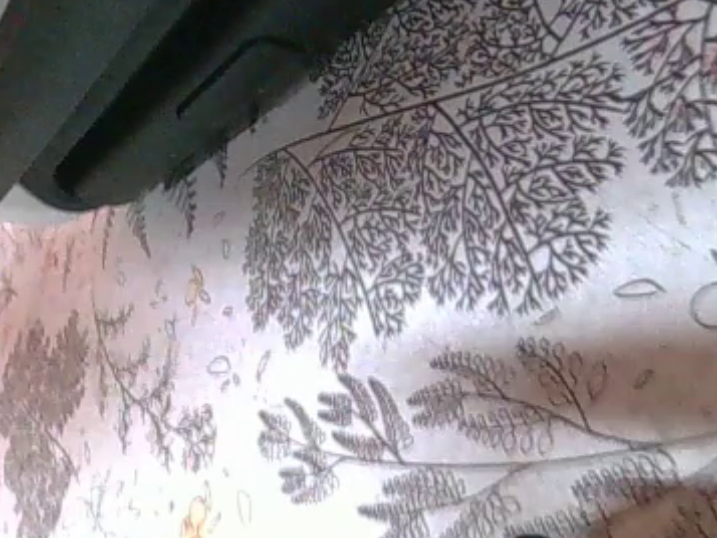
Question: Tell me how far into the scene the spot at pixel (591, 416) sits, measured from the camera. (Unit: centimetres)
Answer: It's 10.6 centimetres away.

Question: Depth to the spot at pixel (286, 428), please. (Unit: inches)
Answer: It's 6.4 inches away.

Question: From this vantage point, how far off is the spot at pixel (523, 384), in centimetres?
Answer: Roughly 11.7 centimetres from the viewpoint.

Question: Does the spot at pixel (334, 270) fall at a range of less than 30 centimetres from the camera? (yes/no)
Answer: yes

